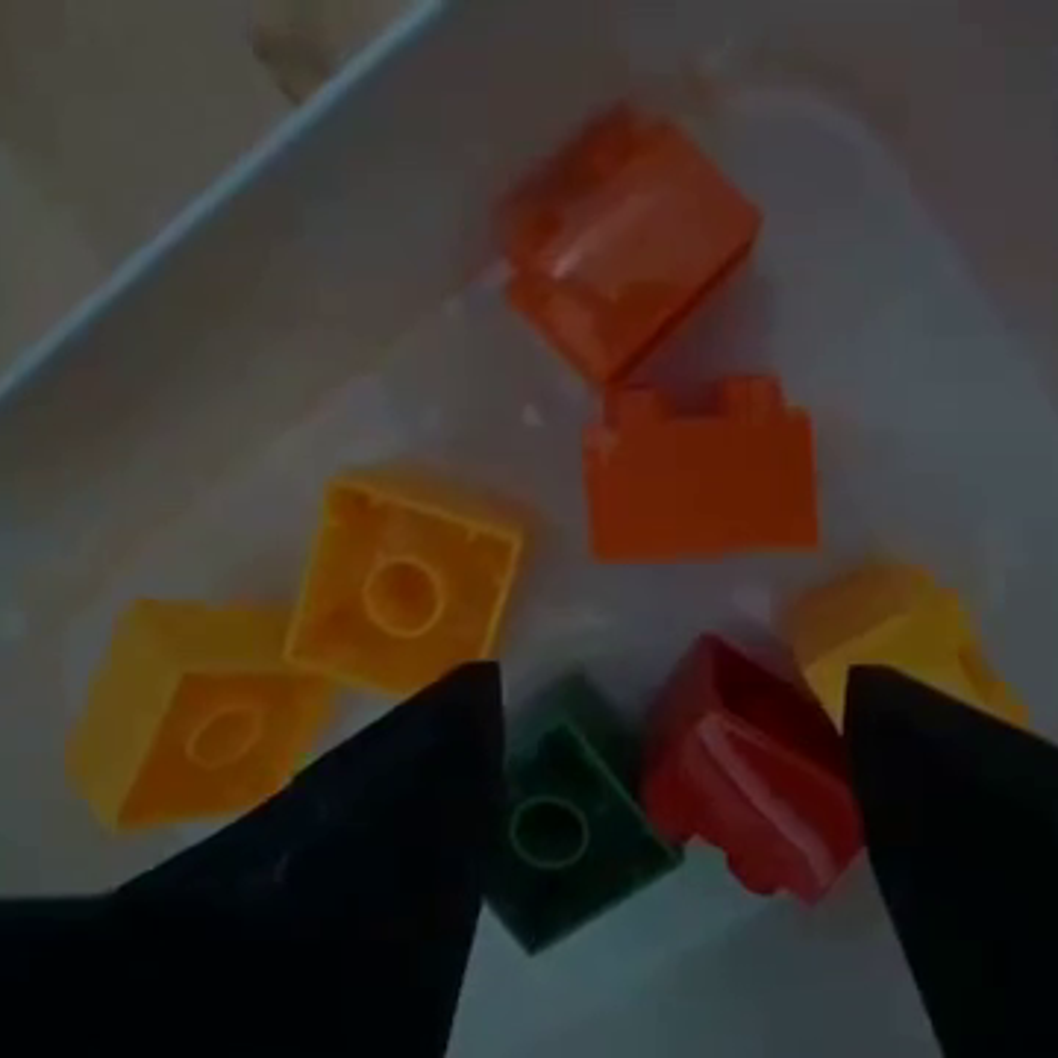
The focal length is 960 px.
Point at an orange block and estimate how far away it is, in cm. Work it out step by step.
Location: (703, 480)
Edge pixels: (585, 479), (814, 459)
Size in pixels = √((814 − 585)² + (479 − 459)²) = 230 px
Real size ≈ 3.3 cm
Distance from the camera = focal length × real size ÷ size in pixels = 960 × 3.3 ÷ 230 = 13.8 cm
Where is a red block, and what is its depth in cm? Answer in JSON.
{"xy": [747, 774], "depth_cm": 14.1}
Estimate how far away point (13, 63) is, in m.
0.164
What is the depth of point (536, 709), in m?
0.168
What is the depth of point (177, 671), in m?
0.146
